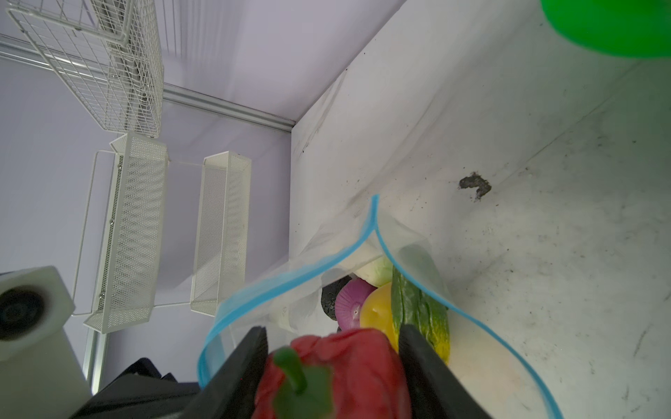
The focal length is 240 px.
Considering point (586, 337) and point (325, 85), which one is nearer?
point (586, 337)

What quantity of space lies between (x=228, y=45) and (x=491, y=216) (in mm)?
534

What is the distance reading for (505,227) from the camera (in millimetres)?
212

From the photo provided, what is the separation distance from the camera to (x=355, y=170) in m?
0.42

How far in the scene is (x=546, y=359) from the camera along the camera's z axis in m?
0.18

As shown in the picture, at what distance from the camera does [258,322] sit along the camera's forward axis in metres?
0.49

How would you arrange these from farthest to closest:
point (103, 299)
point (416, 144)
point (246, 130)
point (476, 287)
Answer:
point (246, 130)
point (103, 299)
point (416, 144)
point (476, 287)

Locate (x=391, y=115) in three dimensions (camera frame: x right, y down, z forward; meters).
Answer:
(0.090, -0.122, 0.350)

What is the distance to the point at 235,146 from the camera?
0.68 metres

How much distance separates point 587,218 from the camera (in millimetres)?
168

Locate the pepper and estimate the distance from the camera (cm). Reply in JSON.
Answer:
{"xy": [337, 370], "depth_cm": 8.0}

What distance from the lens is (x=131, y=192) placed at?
422mm

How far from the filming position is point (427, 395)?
6.9cm

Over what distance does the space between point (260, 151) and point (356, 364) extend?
0.70 metres

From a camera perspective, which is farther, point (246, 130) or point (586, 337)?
point (246, 130)

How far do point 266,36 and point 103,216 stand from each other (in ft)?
1.62

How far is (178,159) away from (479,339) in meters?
0.69

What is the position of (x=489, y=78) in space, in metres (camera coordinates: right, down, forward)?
(0.158, -0.115, 0.234)
